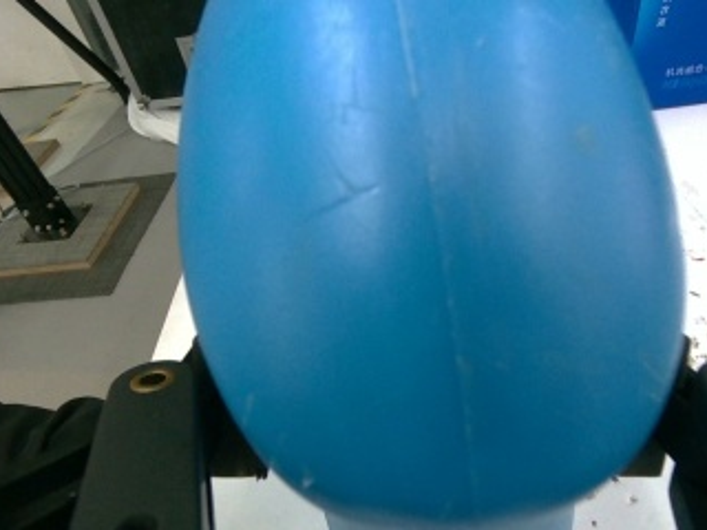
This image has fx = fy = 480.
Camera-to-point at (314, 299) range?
54 mm
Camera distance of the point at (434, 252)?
50 mm
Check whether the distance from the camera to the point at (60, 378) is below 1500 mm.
Yep
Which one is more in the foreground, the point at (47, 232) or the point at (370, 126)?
The point at (370, 126)
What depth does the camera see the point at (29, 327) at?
1237 mm
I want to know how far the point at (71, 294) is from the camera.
1298 mm
